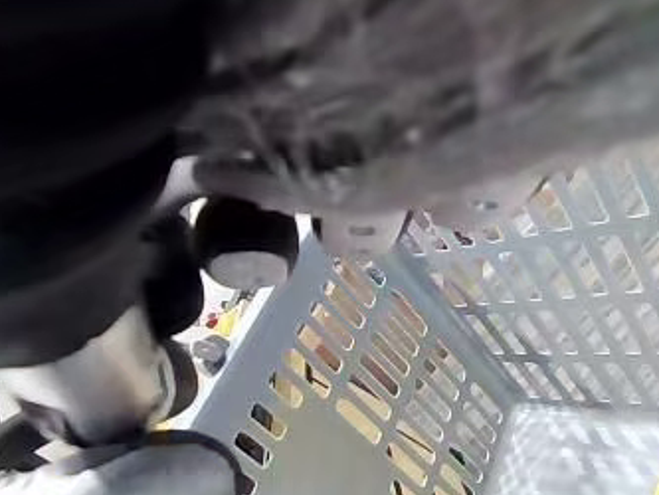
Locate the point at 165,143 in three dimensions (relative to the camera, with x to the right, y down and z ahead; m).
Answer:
(-0.019, -0.012, 0.069)

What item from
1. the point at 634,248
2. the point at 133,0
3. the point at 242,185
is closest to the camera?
the point at 133,0

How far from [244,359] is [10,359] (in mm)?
183

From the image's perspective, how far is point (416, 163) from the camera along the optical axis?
75 mm

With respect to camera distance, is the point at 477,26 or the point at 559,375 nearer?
the point at 477,26

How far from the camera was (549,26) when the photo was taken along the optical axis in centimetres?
6.2

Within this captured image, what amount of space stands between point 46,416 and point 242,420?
6.80 inches

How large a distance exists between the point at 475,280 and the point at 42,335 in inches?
9.75

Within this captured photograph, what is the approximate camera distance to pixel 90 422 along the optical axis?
0.272ft

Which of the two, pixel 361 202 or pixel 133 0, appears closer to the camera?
pixel 133 0

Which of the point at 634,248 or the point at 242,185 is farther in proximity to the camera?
the point at 634,248

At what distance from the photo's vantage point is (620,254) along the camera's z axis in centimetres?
24.6

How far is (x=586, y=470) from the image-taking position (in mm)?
319

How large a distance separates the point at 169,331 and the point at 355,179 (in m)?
0.039

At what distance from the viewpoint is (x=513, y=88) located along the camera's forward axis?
0.068 metres

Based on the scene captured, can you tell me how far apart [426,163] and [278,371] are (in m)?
0.198

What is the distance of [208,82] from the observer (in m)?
0.070

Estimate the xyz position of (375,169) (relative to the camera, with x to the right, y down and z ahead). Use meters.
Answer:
(0.005, -0.010, 0.076)

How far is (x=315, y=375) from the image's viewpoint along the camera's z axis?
0.265 metres

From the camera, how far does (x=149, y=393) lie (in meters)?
0.089

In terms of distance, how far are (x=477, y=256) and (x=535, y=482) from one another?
134 millimetres

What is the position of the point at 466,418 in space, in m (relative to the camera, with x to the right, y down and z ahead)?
(0.071, 0.091, 0.328)

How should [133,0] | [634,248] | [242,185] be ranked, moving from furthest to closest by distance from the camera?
[634,248]
[242,185]
[133,0]
